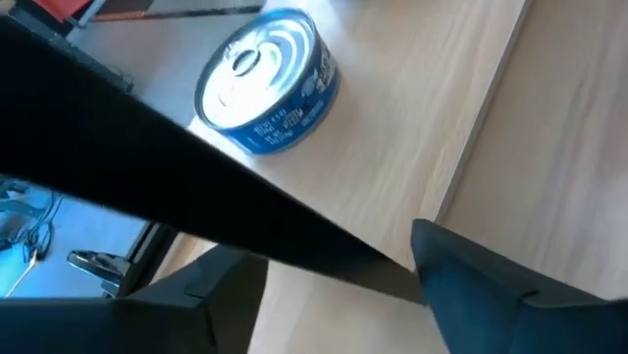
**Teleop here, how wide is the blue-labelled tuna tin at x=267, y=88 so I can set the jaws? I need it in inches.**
Around 3.1 inches across.

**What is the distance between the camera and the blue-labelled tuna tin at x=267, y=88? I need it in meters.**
About 0.179 meters from the camera.

